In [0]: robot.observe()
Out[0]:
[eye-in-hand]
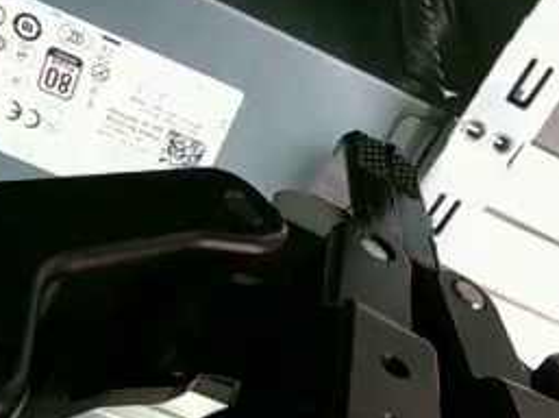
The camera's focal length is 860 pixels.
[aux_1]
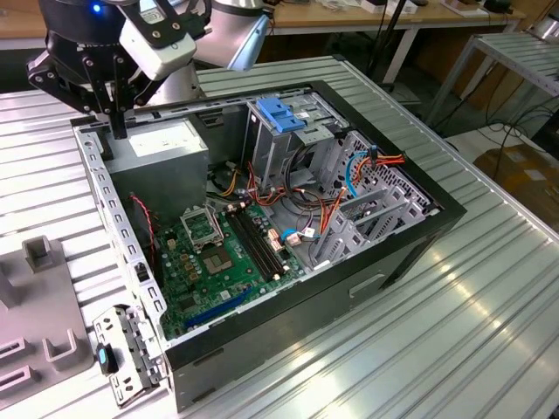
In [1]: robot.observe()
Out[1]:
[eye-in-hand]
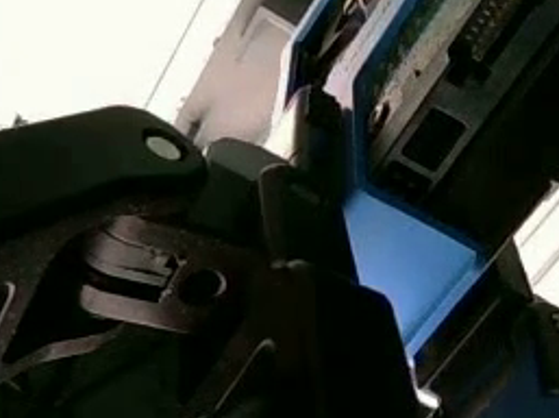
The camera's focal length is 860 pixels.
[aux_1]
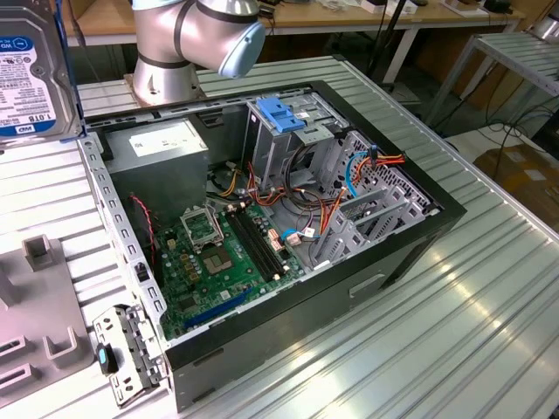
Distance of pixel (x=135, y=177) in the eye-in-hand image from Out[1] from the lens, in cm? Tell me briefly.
Approximately 10.2 centimeters.
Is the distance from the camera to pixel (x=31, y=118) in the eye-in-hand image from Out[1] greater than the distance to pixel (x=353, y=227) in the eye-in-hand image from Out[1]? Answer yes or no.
Yes.
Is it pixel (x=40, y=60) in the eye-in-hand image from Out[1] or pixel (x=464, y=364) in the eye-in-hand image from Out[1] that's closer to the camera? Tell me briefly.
It's pixel (x=464, y=364) in the eye-in-hand image from Out[1].
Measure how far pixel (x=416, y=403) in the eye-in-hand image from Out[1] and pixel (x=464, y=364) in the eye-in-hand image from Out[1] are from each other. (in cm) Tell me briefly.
Just about 4.7 centimeters.
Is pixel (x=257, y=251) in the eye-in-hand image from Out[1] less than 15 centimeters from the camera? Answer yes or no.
Yes.
